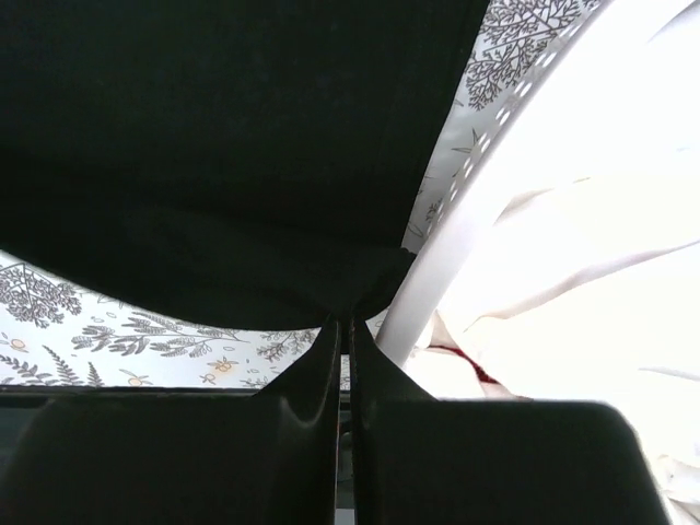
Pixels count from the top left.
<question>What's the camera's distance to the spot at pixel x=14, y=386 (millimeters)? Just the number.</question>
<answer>289</answer>
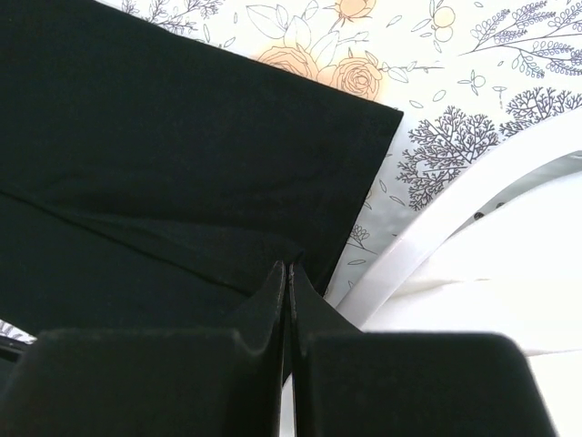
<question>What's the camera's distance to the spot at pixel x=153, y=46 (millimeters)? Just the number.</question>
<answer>210</answer>
